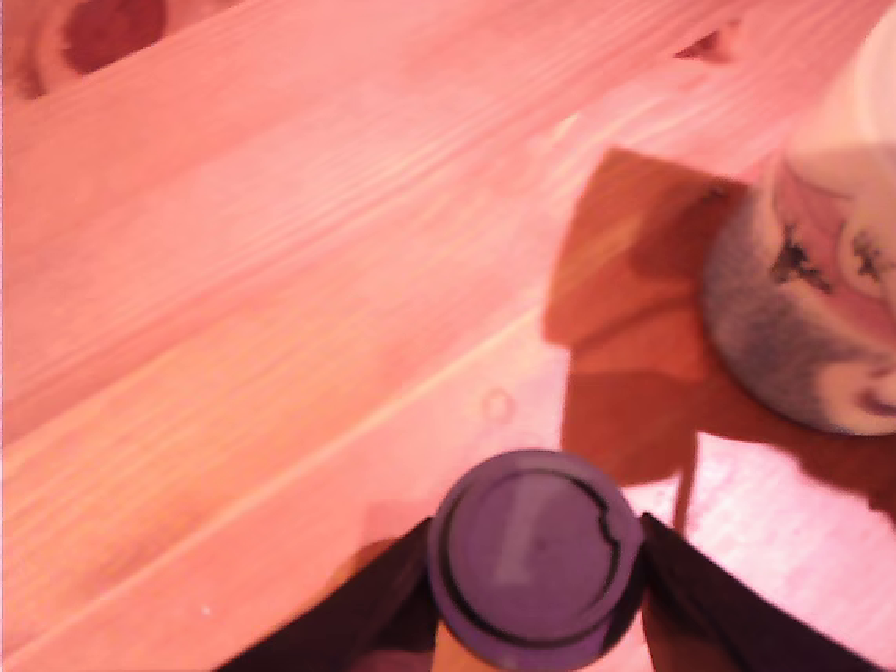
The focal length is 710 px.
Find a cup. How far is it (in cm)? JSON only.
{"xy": [879, 264], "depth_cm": 14.7}
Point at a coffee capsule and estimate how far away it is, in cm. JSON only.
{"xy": [532, 559], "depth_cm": 12.1}
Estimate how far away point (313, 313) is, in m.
0.20
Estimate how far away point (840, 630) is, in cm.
19.1
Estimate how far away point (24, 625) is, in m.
0.17
